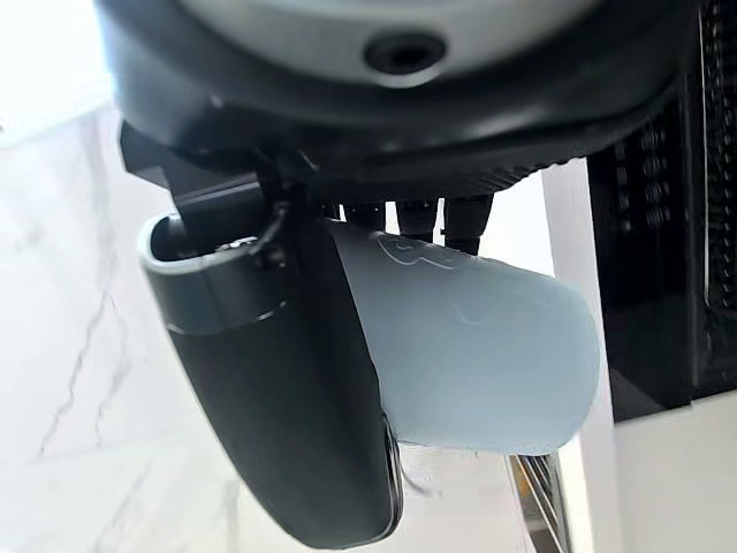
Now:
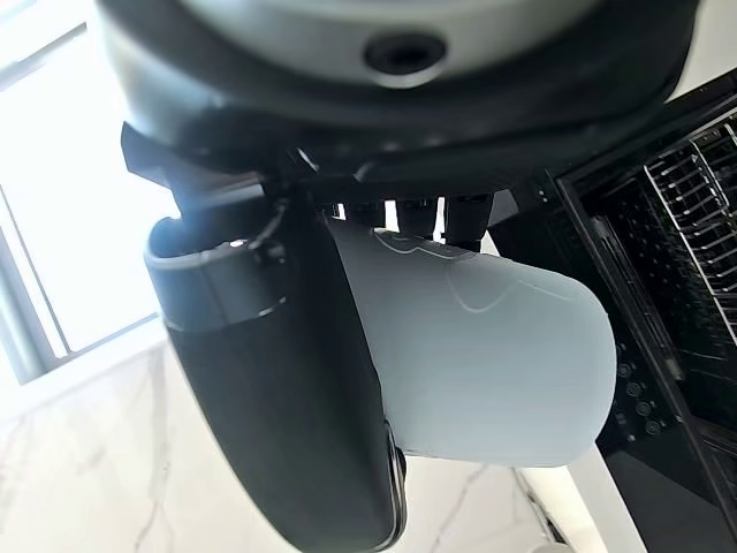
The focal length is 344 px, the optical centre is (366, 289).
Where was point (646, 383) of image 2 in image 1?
[658, 142]
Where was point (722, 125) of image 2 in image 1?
out of view
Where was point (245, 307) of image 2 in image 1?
moved
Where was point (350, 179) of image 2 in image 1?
on the gripper
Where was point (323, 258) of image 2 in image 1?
on the gripper
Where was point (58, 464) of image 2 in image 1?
out of view
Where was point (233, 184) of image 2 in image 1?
moved
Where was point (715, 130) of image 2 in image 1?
out of view
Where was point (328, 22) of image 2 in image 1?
on the gripper
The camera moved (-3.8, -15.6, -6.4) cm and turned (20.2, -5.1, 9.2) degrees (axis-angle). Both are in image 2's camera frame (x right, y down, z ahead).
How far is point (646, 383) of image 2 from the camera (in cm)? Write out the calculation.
Same point in image 1: (658, 142)
Lens distortion: small
With the camera's turn undone = (658, 142) rotated by (-20.2, 5.1, -9.2) degrees = (662, 221)
Disparity in y = 221 - 383 = -162 px
Pixels from centre = 221 - 289 = -68 px
Depth = (focal length × move down - pixels from centre × move ahead) / disparity = (344 × (-15.6) - (-68) × (-6.4)) / (-162) = (-5366.4 - 435.2) / (-162) = -5801.6 / (-162) = 35.8 cm
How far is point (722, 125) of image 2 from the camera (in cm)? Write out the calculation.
Same point in image 1: out of view, so can't triangulate
Depth by eye ≈ 34.6 cm
